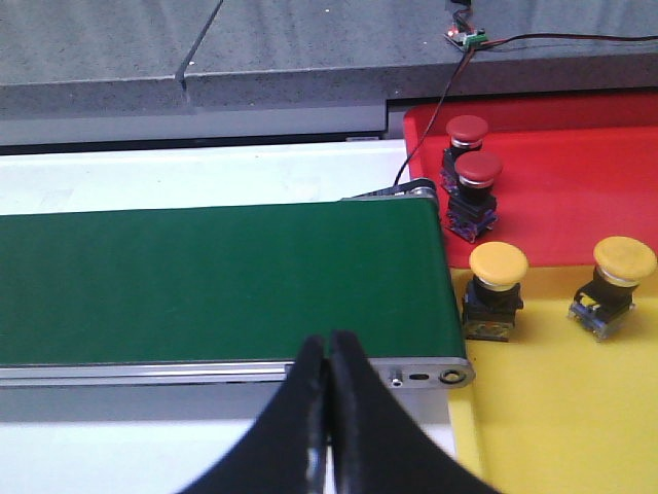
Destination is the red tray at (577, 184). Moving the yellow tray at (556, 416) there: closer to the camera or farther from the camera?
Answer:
farther
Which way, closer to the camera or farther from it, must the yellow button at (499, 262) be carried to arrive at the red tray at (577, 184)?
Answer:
farther
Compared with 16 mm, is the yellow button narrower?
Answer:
nope
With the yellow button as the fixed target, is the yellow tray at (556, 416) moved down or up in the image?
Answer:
up
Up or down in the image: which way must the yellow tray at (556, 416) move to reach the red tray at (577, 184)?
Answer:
up
